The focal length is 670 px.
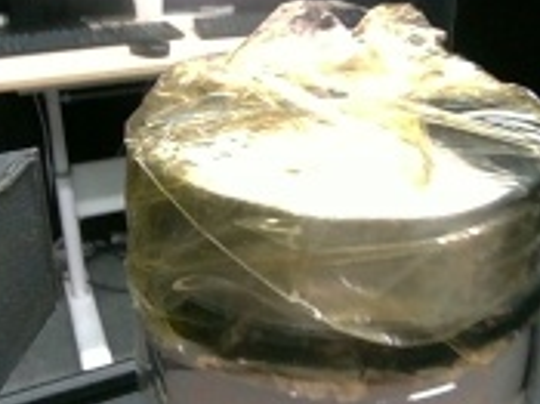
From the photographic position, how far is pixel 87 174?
1763 millimetres

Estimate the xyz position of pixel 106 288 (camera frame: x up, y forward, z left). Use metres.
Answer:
(-0.238, 1.947, 0.456)

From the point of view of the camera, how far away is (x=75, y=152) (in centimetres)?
178.1

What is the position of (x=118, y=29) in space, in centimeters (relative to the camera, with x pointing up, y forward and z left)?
(43.4, 166.7, 37.6)

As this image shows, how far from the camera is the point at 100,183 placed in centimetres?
176.6

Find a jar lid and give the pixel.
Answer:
[344,229]

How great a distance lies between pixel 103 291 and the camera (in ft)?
6.351

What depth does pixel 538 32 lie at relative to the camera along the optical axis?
138.2 centimetres

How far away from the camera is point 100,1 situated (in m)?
1.800

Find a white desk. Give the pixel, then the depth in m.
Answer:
(72, 60), 1.430 m

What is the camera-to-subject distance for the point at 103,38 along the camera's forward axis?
158.0cm

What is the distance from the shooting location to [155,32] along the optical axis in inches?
64.26
